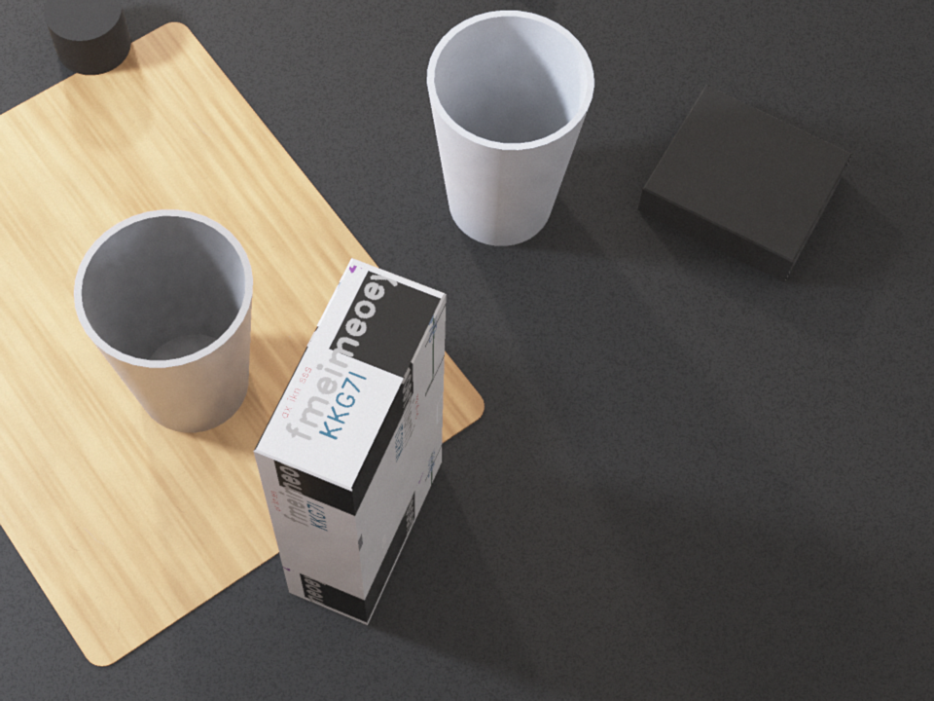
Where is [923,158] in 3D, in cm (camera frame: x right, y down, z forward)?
(23.2, -9.8, 82.6)

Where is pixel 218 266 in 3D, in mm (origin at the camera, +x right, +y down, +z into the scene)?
(-109, -37, 711)

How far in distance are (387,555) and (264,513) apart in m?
0.072

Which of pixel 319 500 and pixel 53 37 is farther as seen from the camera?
pixel 53 37

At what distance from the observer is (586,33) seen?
0.854 meters

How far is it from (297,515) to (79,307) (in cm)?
13.7

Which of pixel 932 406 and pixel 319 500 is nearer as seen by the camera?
pixel 319 500

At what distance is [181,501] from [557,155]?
23.0 centimetres

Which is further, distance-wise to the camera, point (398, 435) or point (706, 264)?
point (706, 264)

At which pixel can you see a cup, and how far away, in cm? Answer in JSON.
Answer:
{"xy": [171, 313], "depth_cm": 75.0}

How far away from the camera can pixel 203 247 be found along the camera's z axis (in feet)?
2.313

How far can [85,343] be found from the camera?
769 mm

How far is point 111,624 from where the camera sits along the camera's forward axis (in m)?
0.712

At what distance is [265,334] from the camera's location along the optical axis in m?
0.774

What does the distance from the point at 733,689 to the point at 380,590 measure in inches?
6.27

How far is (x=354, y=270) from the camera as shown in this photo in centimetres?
59.7

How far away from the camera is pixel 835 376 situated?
2.535ft

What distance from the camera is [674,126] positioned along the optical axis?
2.725 feet
